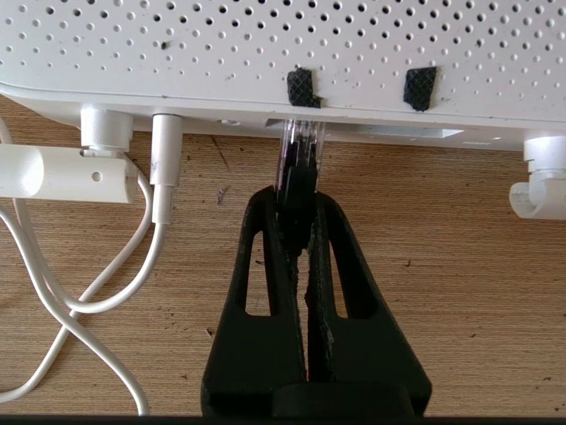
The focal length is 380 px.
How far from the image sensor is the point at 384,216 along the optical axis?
150 millimetres

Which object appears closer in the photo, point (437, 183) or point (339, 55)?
point (339, 55)

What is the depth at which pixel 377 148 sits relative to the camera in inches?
5.90

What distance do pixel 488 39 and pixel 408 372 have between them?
84mm

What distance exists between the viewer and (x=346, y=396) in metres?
0.064

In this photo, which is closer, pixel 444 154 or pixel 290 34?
pixel 290 34

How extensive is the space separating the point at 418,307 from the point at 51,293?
13.4 centimetres

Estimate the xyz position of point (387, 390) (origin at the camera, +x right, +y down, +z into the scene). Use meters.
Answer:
(0.018, 0.030, 0.066)

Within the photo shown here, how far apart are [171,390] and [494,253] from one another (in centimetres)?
13.7

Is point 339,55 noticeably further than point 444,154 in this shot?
No

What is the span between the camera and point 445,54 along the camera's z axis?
0.330 ft

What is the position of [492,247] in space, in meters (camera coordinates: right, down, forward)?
(0.081, 0.014, 0.155)

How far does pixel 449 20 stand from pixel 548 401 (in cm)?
15.3

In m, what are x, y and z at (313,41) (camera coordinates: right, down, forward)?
(0.007, -0.042, 0.095)

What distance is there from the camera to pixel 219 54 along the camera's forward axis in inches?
3.64

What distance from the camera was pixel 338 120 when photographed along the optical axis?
0.103 meters

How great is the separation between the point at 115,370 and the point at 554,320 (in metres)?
0.172

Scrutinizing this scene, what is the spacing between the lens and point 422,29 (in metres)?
0.099

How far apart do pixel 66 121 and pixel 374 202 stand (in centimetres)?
11.1

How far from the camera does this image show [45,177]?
94 millimetres

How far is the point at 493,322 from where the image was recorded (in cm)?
15.7
